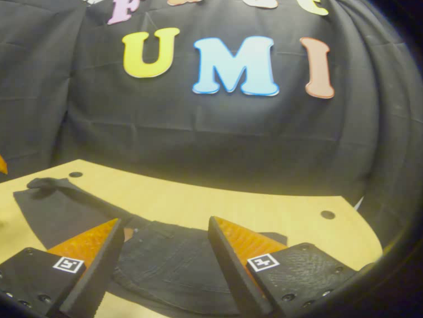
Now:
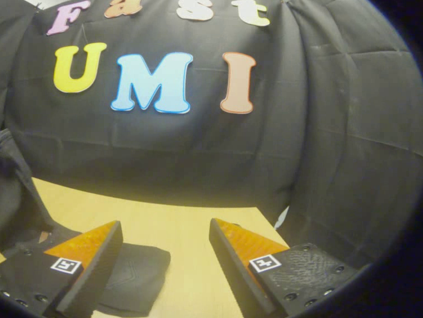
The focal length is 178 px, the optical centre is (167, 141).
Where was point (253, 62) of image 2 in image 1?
[326, 47]
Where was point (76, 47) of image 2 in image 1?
[145, 33]
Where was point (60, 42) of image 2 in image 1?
[125, 30]
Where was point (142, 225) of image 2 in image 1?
[241, 215]
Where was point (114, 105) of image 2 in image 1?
[196, 88]
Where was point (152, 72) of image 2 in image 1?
[234, 54]
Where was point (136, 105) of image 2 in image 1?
[221, 88]
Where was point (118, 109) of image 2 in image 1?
[201, 93]
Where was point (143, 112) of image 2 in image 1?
[229, 94]
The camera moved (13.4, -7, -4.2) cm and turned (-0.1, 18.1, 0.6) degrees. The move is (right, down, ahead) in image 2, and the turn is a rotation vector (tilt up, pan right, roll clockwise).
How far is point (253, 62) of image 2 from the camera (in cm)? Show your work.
In image 1: (326, 47)
Lens distortion: too large to triangulate
Depth ≈ 67.8 cm
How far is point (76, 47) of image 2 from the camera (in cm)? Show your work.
In image 1: (145, 33)
Lens distortion: too large to triangulate
Depth ≈ 75.1 cm
